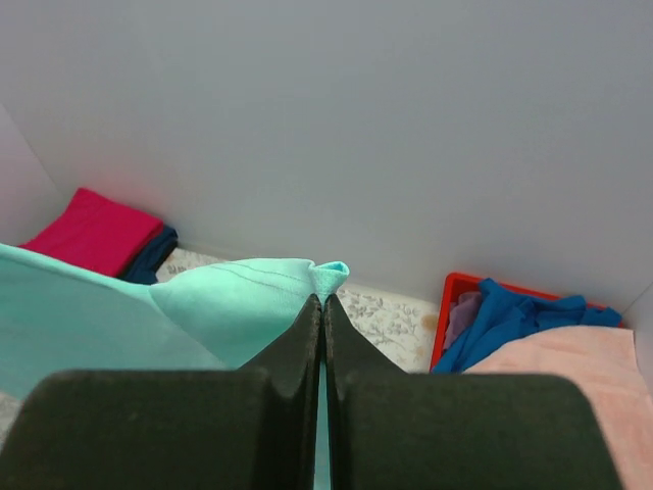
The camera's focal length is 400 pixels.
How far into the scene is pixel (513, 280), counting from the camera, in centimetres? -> Close to 70.3 cm.
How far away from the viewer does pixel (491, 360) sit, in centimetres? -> Roughly 59.0 cm.
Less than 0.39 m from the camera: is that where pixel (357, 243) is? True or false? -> False
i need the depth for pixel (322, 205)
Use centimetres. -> Maybe 71.4 cm.
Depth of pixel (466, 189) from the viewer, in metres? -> Around 0.603 m.
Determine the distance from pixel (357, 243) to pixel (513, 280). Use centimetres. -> approx 28.4 cm
